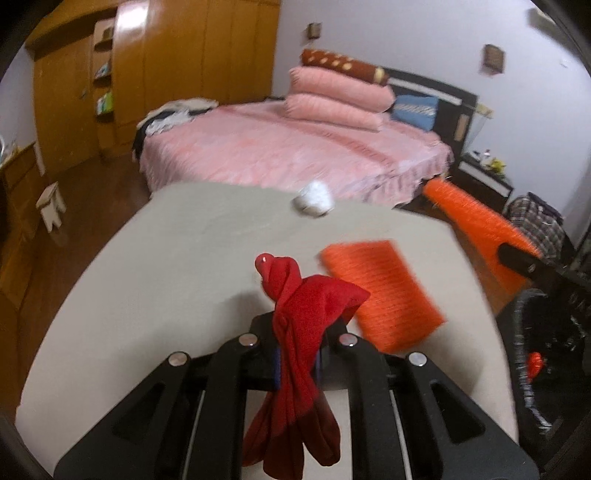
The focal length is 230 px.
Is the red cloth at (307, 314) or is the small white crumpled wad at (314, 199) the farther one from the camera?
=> small white crumpled wad
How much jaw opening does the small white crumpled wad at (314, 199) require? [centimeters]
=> 5.9
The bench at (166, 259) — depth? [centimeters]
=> 25.2
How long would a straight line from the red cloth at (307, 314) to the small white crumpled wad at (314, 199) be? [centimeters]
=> 26.3
